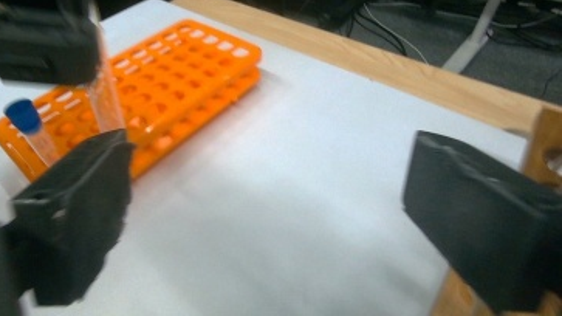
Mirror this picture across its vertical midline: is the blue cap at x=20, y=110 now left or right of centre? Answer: Right
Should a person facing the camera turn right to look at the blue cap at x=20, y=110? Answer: Yes
